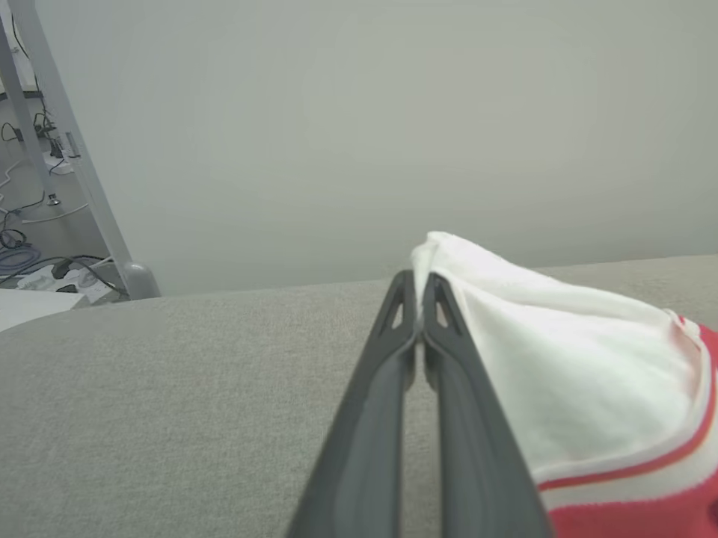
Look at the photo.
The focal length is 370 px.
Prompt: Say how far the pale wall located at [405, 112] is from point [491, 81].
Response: 12.6 centimeters

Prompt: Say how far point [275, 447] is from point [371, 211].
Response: 40.6 centimeters

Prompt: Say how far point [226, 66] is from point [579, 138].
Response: 51.2 centimeters

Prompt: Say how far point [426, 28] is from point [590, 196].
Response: 39.7 centimeters

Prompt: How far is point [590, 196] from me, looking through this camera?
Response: 58.9 centimeters

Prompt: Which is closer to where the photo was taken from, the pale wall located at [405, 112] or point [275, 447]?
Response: Point [275, 447]

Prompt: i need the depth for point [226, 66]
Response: 45.5 centimeters

